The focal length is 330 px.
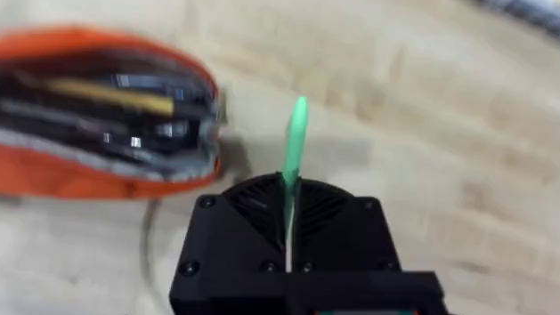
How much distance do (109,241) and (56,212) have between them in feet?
0.160

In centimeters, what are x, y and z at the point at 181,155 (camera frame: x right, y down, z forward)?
(-7.9, -0.2, 26.0)

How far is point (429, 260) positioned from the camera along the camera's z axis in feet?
1.121

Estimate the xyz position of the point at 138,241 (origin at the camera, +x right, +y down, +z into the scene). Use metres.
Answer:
(-0.123, 0.073, 0.287)

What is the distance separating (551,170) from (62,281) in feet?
1.682

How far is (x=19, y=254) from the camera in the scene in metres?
0.269

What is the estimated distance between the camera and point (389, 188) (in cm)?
33.2

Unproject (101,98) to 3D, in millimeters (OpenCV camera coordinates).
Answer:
(-134, -44, 245)

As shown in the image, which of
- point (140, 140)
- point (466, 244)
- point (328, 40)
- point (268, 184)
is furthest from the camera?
point (466, 244)

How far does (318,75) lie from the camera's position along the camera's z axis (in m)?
0.316

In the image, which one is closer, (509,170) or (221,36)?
(221,36)

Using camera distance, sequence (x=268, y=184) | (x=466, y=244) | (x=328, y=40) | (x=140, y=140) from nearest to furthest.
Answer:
(x=268, y=184), (x=140, y=140), (x=328, y=40), (x=466, y=244)

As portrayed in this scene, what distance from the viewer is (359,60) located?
0.323m

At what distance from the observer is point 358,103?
1.064ft

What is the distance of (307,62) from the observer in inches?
12.34

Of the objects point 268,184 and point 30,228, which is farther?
point 30,228

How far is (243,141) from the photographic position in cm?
30.3

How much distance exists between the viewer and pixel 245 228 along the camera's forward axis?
0.140m

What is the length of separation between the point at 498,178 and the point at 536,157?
57 millimetres

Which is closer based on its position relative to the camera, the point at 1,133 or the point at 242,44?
the point at 1,133

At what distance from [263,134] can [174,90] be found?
0.302ft

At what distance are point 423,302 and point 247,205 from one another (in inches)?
3.50

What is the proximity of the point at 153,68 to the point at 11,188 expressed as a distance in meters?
0.124
